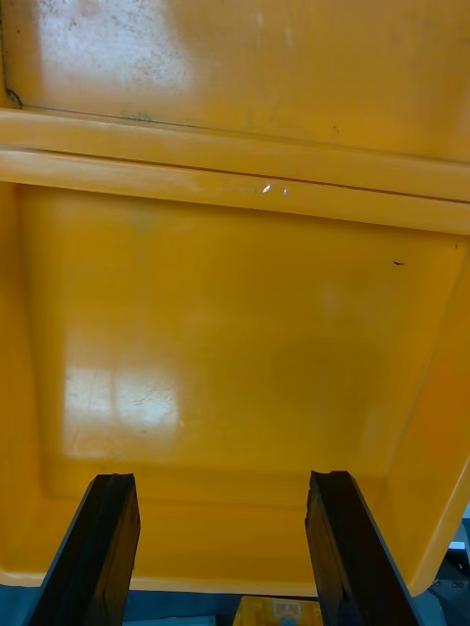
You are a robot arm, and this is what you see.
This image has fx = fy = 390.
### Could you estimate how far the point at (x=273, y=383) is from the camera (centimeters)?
about 30.1 cm

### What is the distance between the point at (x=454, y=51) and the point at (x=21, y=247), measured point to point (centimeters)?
about 29.2 cm

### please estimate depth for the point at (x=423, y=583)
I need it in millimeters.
about 296 mm

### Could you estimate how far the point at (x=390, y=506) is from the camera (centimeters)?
about 33.4 cm

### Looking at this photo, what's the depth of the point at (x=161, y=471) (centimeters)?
about 33.3 cm

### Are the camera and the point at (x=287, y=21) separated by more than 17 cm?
yes

